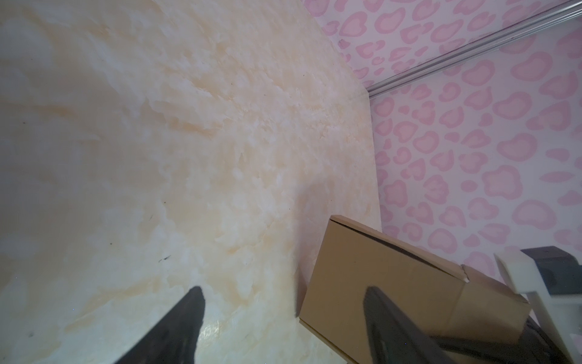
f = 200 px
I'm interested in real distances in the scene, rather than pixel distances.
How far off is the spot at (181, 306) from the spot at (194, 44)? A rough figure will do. about 0.25m
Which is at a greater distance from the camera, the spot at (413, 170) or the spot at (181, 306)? the spot at (413, 170)
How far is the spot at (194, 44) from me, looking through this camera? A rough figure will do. about 0.23m
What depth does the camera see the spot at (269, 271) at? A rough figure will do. about 0.28m
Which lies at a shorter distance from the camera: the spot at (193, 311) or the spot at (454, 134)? the spot at (193, 311)
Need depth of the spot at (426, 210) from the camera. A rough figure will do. about 0.67m
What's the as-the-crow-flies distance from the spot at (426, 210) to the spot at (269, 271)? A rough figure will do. about 0.63m
